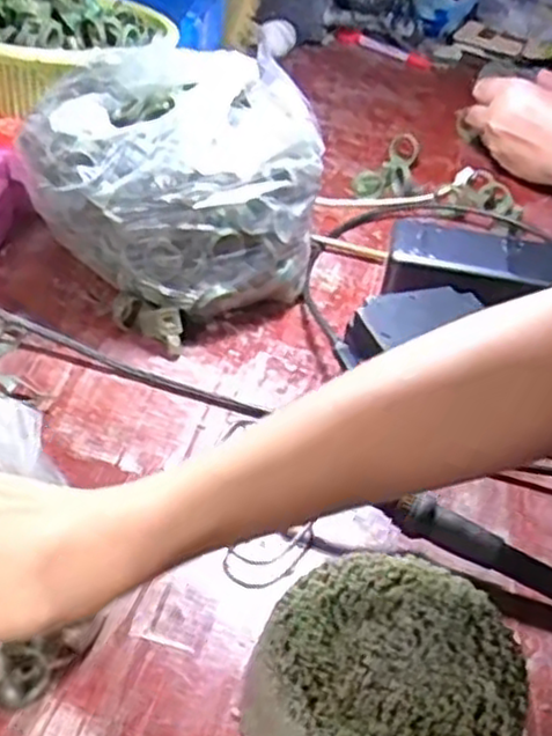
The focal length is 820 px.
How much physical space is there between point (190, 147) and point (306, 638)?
311 mm

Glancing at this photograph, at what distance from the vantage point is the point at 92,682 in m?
0.337

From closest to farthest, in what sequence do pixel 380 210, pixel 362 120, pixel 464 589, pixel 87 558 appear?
pixel 87 558 → pixel 464 589 → pixel 380 210 → pixel 362 120

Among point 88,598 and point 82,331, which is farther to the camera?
point 82,331

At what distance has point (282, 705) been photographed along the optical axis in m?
0.298

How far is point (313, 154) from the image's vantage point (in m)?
0.551

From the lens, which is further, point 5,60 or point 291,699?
point 5,60

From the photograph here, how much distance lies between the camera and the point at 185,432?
1.513 feet

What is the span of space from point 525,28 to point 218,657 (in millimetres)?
900

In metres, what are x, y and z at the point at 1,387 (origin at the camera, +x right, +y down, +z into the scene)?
(-0.157, 0.011, 0.465)

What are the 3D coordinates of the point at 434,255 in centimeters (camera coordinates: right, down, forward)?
(10.1, -7.1, 53.9)

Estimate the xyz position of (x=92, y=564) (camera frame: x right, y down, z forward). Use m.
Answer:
(-0.063, 0.067, 0.275)

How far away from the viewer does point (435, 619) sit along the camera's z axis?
1.070 ft

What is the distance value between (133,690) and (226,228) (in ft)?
0.896

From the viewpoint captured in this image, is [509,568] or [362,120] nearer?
[509,568]

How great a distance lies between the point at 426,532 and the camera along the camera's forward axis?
393 mm

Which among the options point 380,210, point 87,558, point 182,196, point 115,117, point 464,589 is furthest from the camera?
point 380,210

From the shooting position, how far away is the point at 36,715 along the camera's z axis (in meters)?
0.324

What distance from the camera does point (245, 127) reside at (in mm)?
552

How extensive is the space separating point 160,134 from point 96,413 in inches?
6.66

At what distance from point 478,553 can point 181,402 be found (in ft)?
0.620

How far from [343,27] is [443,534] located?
0.707 meters

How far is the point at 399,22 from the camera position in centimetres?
100.4
